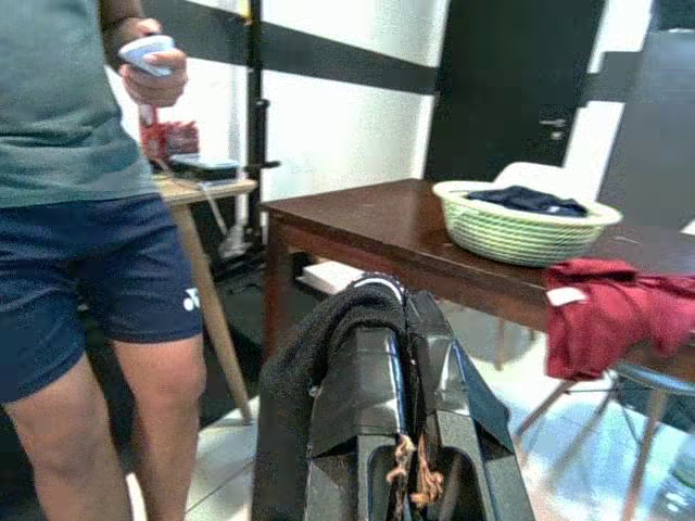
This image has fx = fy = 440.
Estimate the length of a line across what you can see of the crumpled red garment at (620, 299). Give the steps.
True size ~ 13.0 cm
Edges: (620, 259), (620, 359)
Size in the image = 359 - 259 = 100 px
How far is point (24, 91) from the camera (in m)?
0.492
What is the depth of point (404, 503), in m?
0.062
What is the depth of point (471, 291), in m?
0.635
